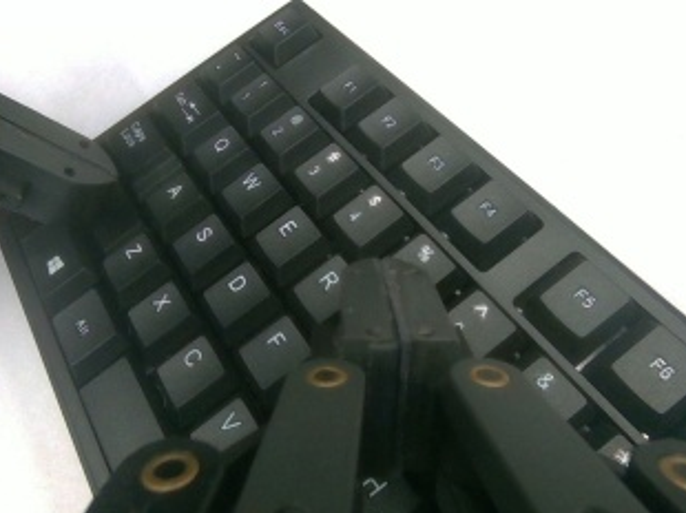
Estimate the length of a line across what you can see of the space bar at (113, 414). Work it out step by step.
Physical size: about 1.4 cm
Opposite edges: (94, 425), (145, 399)
Apparent size = sqrt((145 - 94)^2 + (425 - 399)^2) = 57 px
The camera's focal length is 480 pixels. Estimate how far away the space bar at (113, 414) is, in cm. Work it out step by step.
Depth = focal length * physical size / apparent size = 480 * 1.4 / 57 = 11.8 cm
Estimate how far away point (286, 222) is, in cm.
12.5
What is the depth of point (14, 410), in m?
0.140
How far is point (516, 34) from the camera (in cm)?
16.6
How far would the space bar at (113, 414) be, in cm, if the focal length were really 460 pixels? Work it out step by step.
Depth = focal length * physical size / apparent size = 460 * 1.4 / 57 = 11.3 cm
